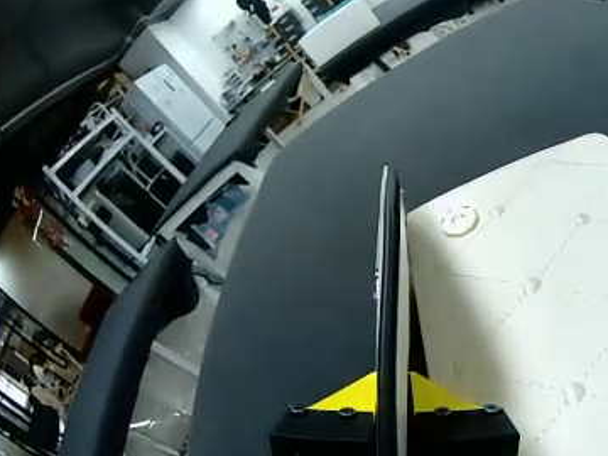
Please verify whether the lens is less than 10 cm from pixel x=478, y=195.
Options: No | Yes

No

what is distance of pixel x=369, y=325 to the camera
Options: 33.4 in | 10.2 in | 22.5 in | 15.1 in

10.2 in

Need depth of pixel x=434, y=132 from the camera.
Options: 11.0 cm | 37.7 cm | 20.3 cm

37.7 cm

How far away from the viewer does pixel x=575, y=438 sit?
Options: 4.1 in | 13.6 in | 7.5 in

4.1 in

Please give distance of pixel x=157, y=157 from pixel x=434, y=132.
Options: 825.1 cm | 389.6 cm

389.6 cm

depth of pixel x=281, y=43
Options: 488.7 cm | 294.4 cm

488.7 cm

